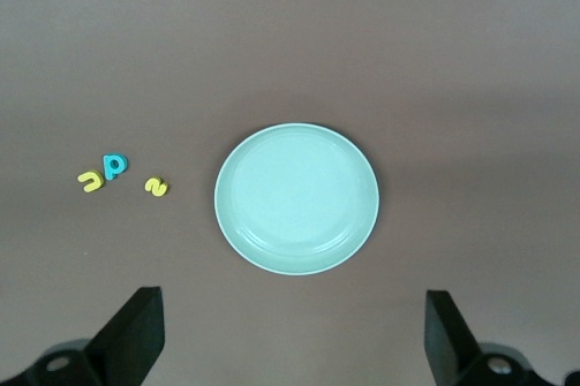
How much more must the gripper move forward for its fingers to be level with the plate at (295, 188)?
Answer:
39.1 cm
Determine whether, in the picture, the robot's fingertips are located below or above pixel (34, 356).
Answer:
Above
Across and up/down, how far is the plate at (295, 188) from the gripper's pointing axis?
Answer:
Left: 2.6 cm / down: 4.9 cm
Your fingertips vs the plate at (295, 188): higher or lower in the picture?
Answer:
Lower
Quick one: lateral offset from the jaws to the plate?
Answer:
Left: 2.6 cm
